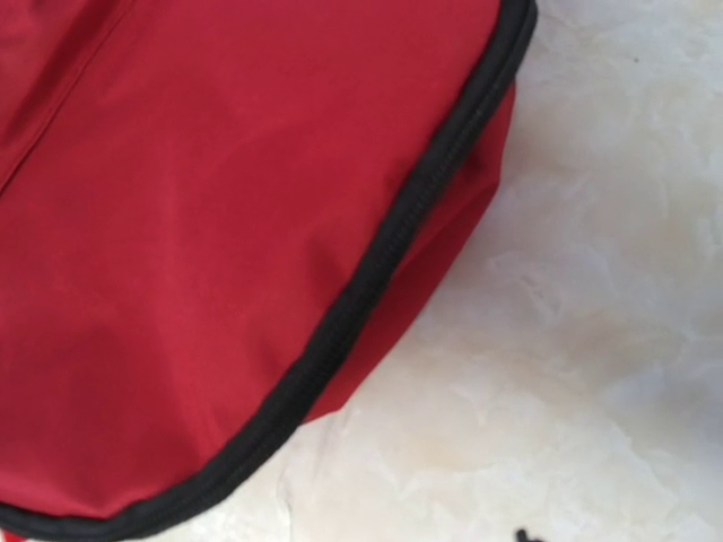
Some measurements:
How far apart, point to point, are the surface at (63, 221) and the surface at (540, 469), in cm?
Answer:
The distance from the surface at (63, 221) to the surface at (540, 469) is 20.1 cm.
Depth to the surface at (540, 469), please. I need it in cm.
Answer:
Seen from the camera, the surface at (540, 469) lies at a depth of 19.2 cm.
i need the depth for the surface at (122, 209)
I need it in cm.
Answer:
As far as I can tell, the surface at (122, 209) is 19.8 cm from the camera.
